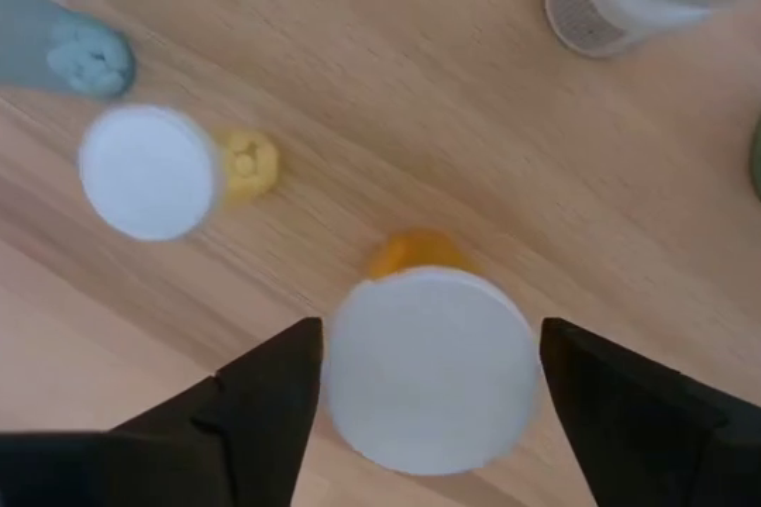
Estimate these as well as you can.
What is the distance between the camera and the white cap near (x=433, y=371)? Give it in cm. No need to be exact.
9
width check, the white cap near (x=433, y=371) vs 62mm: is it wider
nope
